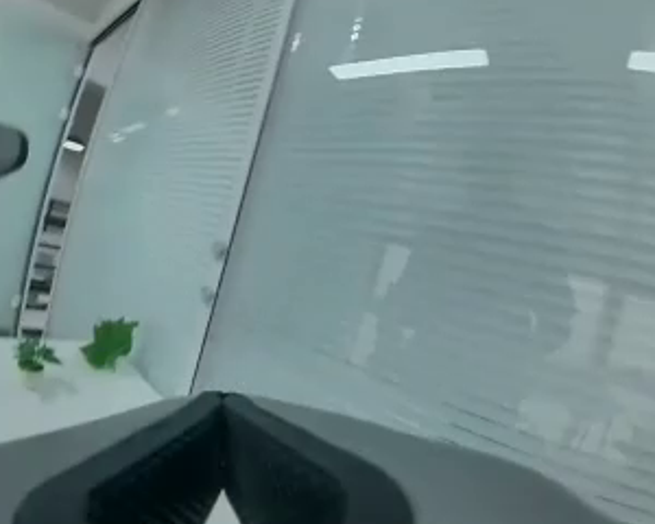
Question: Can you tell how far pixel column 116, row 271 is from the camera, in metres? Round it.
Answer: Around 0.90 metres

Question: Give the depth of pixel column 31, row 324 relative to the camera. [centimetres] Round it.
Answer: Around 181 centimetres

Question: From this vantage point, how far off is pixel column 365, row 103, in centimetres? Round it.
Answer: Around 56 centimetres

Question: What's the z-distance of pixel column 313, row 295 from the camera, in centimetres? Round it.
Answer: Around 56 centimetres

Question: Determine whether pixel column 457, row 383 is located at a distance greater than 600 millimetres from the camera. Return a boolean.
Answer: False

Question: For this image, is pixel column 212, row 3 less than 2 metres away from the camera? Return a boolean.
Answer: True

